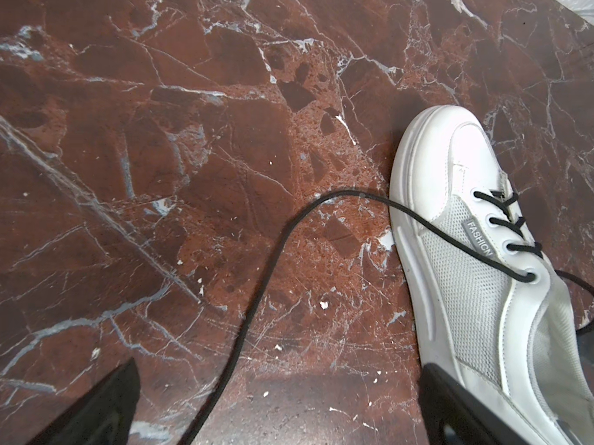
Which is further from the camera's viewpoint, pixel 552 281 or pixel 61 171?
pixel 552 281

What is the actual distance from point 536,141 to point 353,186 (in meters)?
0.292

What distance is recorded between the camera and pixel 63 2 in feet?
0.525

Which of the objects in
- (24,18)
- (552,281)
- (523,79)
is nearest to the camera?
(24,18)

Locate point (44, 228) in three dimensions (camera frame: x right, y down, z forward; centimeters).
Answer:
(-13.1, 0.3, 14.2)

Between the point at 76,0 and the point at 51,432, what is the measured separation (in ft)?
0.693

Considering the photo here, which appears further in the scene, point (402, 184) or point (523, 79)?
point (523, 79)

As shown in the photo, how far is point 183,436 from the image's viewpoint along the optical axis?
0.158m

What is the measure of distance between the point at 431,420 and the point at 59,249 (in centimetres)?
17.6

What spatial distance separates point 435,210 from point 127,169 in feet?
0.683

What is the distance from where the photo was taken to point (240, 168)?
19.6 centimetres

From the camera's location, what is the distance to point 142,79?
0.573ft

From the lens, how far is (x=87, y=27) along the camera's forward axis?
0.164 m

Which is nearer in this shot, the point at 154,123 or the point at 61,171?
the point at 61,171

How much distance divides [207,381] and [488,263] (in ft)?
0.617

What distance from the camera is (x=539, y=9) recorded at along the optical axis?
44.2cm

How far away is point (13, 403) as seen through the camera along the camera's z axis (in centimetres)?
12.8

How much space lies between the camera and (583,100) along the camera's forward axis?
1.500 ft

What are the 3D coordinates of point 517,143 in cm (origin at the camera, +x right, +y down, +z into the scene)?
(25.6, -8.6, 35.8)

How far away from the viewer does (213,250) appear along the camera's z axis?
0.180 meters

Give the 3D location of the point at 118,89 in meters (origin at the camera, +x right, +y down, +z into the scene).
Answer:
(-0.108, -0.075, 0.168)

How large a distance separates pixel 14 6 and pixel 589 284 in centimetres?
58.2

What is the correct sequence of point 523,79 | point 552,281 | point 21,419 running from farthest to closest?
point 523,79
point 552,281
point 21,419
